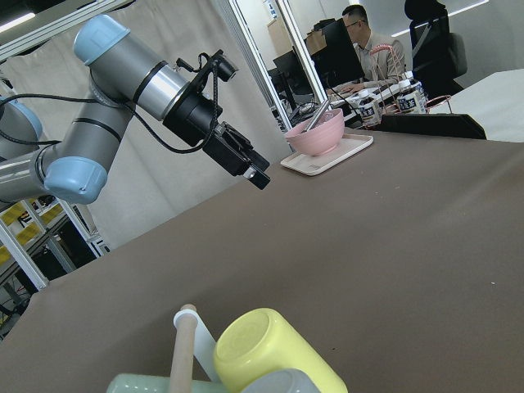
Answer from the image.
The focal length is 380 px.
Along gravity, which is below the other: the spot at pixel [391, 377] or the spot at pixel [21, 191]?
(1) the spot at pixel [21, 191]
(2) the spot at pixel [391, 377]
(2) the spot at pixel [391, 377]
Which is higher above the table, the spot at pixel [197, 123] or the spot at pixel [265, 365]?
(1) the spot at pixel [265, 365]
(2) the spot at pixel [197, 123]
(2) the spot at pixel [197, 123]
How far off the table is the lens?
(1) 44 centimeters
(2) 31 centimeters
(2) 31 centimeters
